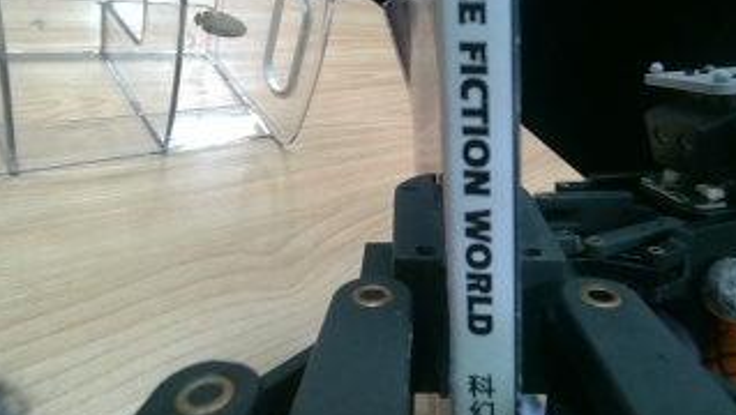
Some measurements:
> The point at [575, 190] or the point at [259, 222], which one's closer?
The point at [575, 190].
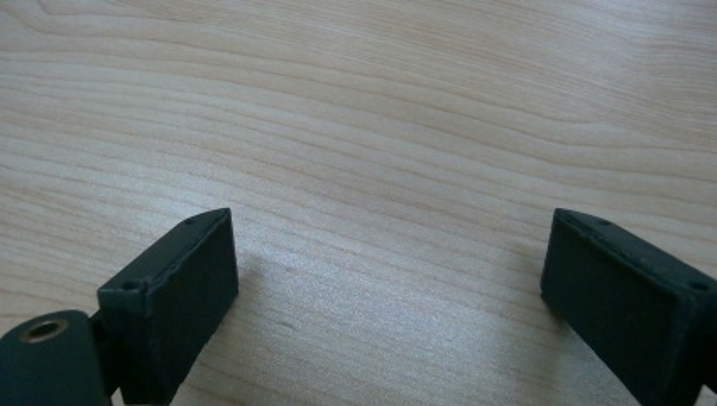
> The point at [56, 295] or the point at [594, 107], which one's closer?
The point at [56, 295].
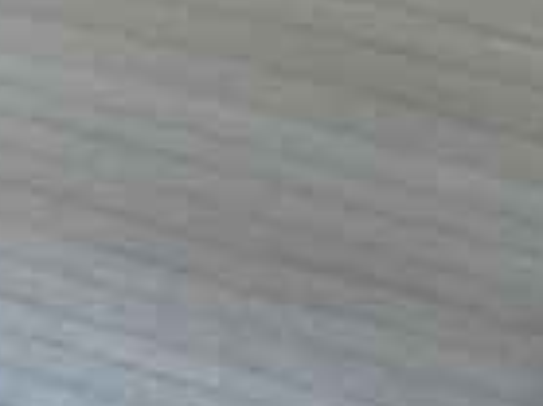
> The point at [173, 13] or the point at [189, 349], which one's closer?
The point at [189, 349].
